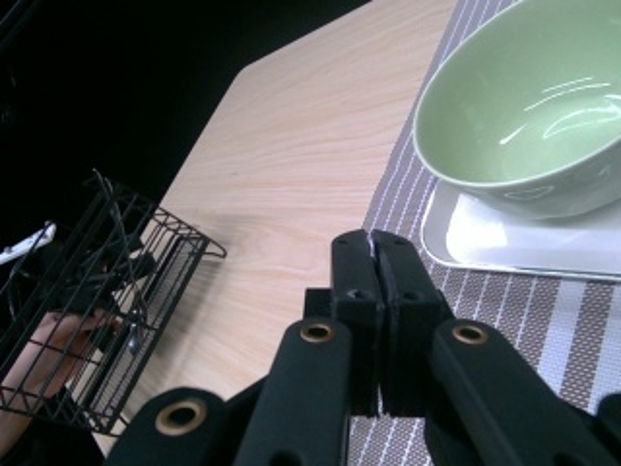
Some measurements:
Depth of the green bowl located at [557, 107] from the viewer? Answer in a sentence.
That's 23.1 centimeters.
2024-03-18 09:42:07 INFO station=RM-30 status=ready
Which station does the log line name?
RM-30
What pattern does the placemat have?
Grey and white stripes
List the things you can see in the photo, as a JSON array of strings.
["green bowl", "white tray", "striped placemat", "wooden table", "black wire basket", "hand", "black gripper"]
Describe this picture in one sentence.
A black gripper reaches over a light wooden table with a pale green bowl on a white tray, a striped placemat and a black wire basket that a hand is near.
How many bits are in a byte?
Eight
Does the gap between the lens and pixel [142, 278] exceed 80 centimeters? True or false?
False.
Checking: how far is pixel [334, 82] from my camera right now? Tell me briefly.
About 48.3 centimeters from the camera.
